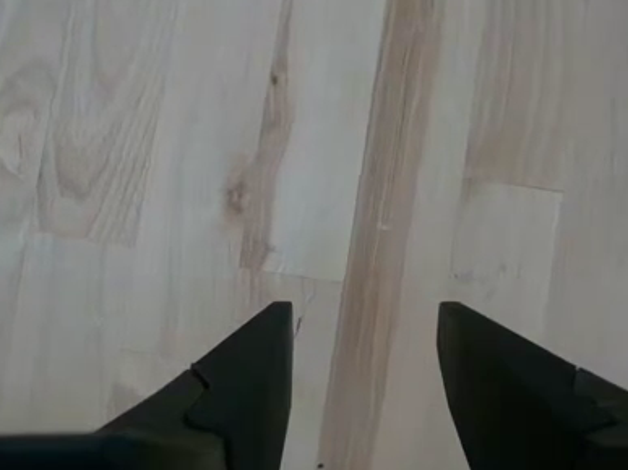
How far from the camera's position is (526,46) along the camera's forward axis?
0.242 m

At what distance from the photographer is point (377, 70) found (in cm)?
23.9

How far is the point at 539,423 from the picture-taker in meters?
0.067

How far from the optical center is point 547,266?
9.37 inches

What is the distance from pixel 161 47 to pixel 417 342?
175 millimetres

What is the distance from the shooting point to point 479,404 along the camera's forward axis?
3.34 inches

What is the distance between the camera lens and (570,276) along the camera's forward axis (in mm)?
238

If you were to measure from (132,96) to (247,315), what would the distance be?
110 mm

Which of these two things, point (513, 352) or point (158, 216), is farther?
point (158, 216)

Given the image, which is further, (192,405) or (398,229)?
(398,229)

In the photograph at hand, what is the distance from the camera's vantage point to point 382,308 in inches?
9.22

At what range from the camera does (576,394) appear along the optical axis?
66mm

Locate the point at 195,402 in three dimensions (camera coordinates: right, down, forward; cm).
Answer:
(-1.5, 2.1, 6.5)

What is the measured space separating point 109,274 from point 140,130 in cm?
6.5

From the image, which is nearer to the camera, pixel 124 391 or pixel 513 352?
pixel 513 352

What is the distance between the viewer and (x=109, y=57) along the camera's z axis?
0.771 ft

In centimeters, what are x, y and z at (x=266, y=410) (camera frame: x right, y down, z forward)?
(-0.7, 2.6, 7.8)

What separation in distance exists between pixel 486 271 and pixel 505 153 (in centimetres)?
5.5

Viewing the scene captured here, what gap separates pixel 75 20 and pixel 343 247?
0.157 metres

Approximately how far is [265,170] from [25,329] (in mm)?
125

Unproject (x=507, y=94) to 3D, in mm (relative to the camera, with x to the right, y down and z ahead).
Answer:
(89, -65, 241)
